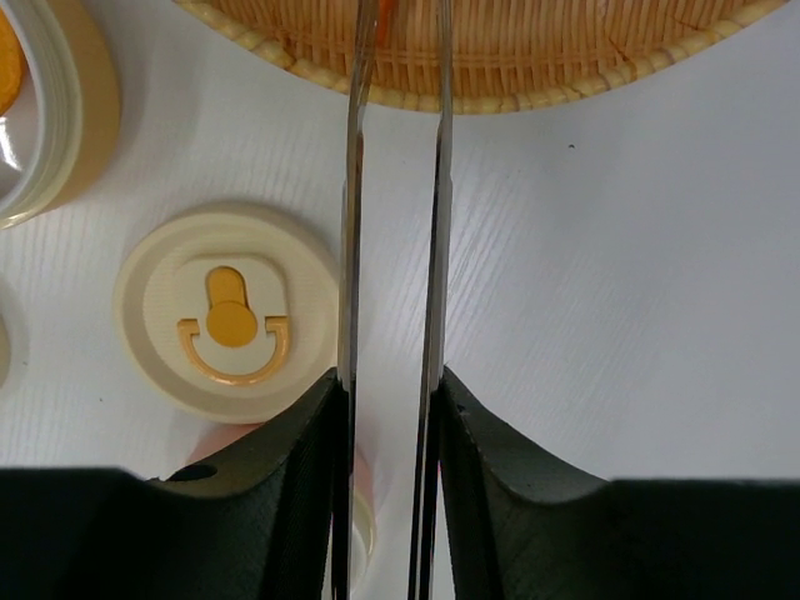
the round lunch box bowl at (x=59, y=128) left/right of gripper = left
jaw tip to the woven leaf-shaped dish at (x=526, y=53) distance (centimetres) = 15.3
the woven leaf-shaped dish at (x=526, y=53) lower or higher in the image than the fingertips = higher
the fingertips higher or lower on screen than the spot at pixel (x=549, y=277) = lower
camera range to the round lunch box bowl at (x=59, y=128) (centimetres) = 17.7
